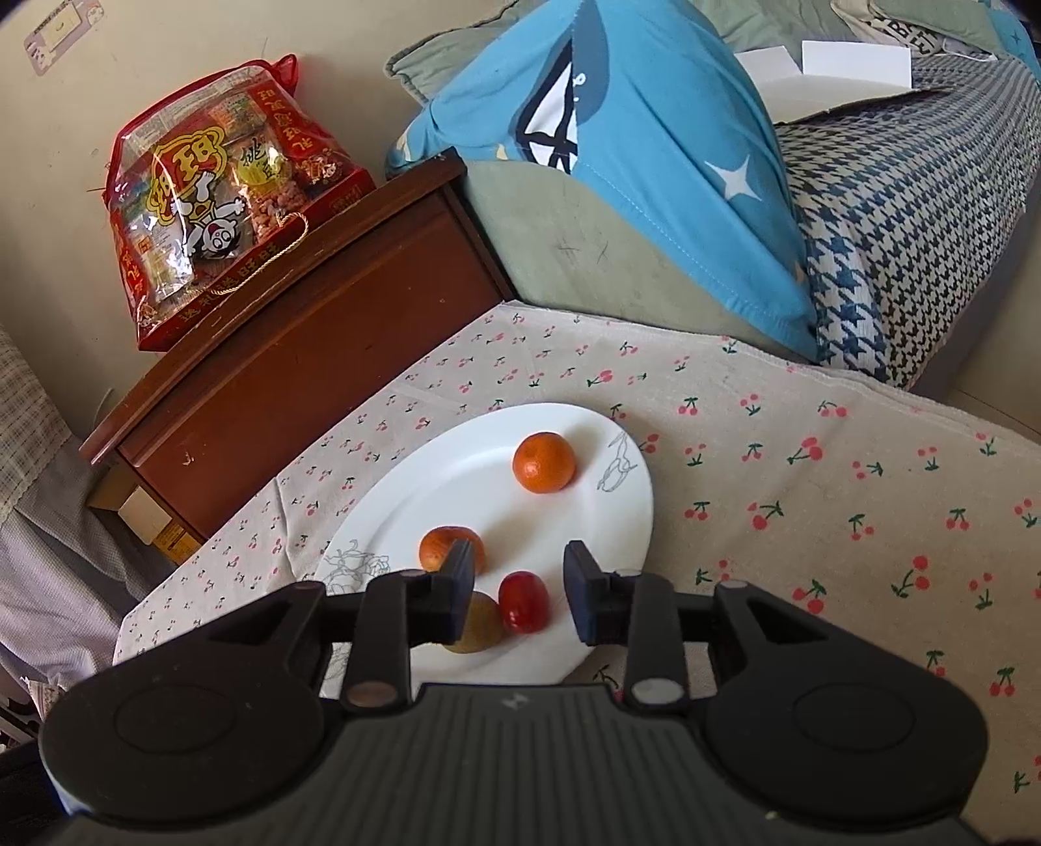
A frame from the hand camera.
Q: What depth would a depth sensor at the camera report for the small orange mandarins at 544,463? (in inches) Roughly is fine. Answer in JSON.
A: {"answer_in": 9}
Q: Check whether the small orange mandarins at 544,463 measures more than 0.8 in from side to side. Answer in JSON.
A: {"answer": true}
